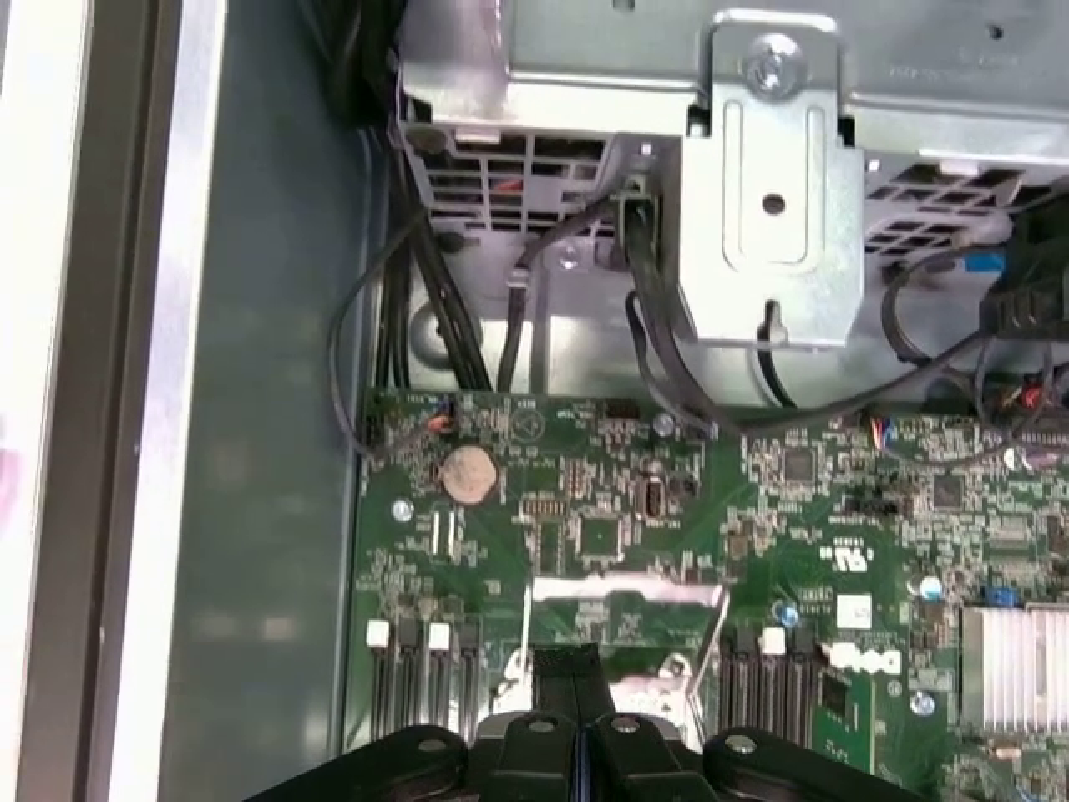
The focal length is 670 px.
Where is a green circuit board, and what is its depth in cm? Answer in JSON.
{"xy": [528, 522], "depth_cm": 24.3}
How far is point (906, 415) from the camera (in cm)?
25.2
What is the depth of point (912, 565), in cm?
24.7
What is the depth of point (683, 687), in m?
0.238
